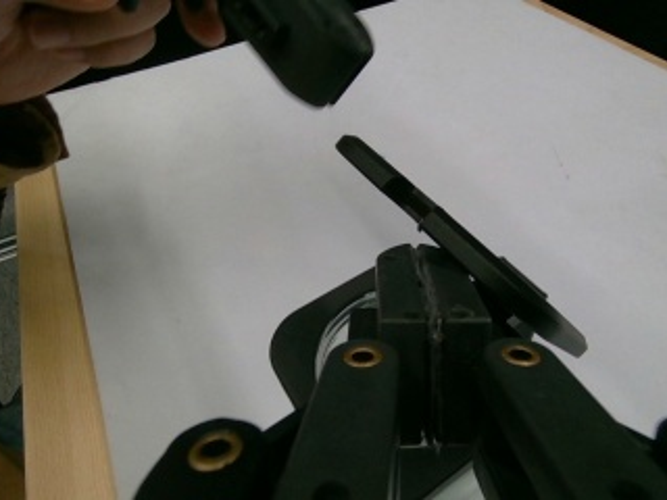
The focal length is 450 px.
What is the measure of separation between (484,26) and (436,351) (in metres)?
0.49

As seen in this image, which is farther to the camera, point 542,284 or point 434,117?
point 434,117

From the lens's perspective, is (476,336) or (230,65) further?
(230,65)

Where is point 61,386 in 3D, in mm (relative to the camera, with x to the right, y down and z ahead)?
(-147, 74, 260)

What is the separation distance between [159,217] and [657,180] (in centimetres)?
34.9

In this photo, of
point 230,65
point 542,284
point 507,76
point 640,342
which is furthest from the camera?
point 230,65

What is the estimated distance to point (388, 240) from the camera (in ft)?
0.94

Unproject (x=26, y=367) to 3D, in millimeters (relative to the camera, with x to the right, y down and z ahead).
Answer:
(-171, 66, 270)

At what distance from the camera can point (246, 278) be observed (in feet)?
0.92

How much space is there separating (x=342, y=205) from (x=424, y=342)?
0.804 feet

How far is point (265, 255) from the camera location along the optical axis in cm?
29.1

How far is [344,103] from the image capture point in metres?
0.39

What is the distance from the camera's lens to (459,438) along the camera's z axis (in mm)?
72

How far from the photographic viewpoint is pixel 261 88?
1.376ft

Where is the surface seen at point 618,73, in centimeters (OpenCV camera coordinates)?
(25.9, -16.1, 38.8)

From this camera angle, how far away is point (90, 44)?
0.18 m

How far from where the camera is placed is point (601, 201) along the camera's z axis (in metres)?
0.29

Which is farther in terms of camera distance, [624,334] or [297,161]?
[297,161]

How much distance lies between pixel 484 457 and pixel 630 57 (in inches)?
18.92

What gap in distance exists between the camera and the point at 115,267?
29.7 cm

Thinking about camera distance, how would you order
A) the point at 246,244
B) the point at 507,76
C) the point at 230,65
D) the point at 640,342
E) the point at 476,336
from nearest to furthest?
the point at 476,336 < the point at 640,342 < the point at 246,244 < the point at 507,76 < the point at 230,65

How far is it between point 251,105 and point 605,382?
34.1cm
